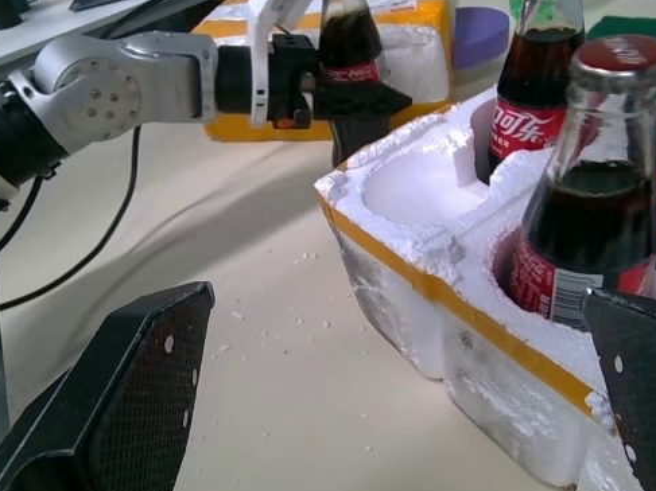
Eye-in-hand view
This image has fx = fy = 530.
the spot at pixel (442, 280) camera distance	0.211 m
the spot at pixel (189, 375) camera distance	0.087 m
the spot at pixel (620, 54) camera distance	0.157 m
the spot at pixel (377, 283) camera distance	0.265 m
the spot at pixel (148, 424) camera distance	0.070 m
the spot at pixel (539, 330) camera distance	0.186 m
